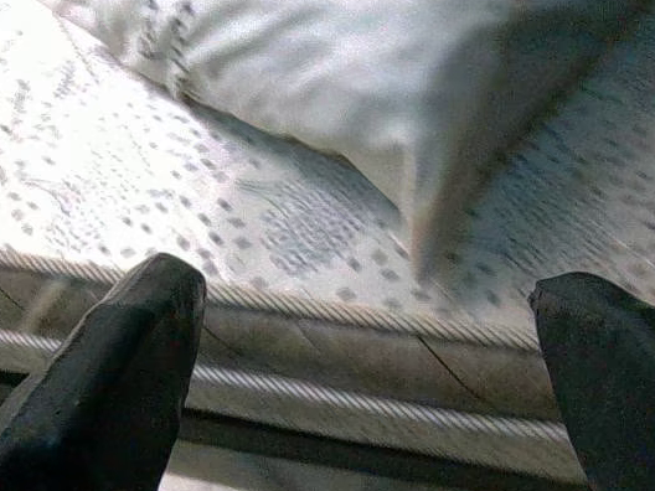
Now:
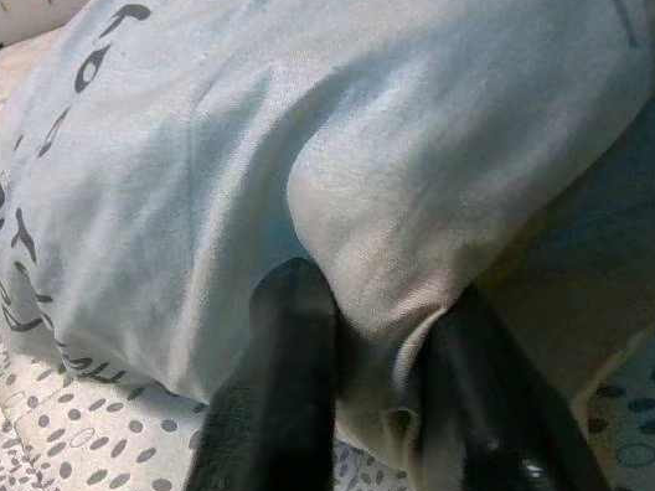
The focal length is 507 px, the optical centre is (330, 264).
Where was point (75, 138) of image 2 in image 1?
out of view
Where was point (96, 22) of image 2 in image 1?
out of view
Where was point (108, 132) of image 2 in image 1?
[233, 3]
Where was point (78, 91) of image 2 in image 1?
out of view
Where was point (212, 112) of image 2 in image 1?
[283, 20]
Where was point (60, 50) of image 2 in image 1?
out of view
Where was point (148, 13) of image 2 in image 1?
out of view
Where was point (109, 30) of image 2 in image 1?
out of view
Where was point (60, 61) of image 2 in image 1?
out of view
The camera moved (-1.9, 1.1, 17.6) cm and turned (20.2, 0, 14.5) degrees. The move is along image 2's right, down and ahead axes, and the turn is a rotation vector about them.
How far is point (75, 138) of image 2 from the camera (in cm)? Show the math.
Match in image 1: out of view, so can't triangulate
Estimated depth ≈ 14.2 cm
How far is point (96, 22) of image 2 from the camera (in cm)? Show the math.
Match in image 1: out of view, so can't triangulate
Estimated depth ≈ 18.3 cm
